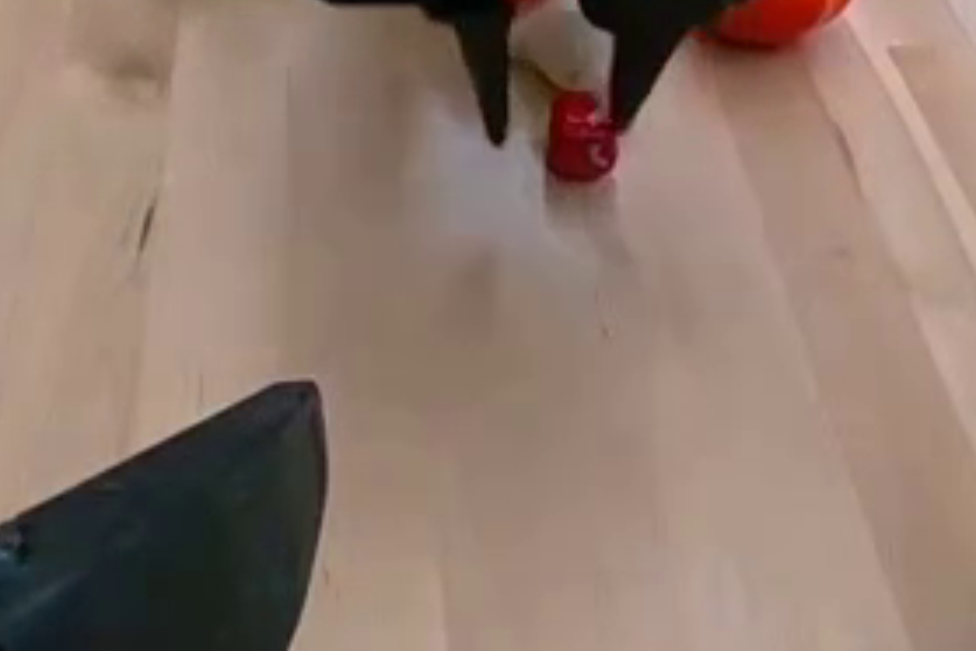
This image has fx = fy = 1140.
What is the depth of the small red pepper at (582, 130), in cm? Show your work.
Physical size ≈ 3.6 cm
Endpoints: (582, 92), (582, 180)
Size in pixels = 180 - 92 = 88 px
Distance = focal length · physical size / size in pixels = 1140 · 3.6 / 88 = 46.6 cm
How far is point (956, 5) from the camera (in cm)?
58.7
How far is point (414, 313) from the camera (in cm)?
41.3
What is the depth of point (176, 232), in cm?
42.6
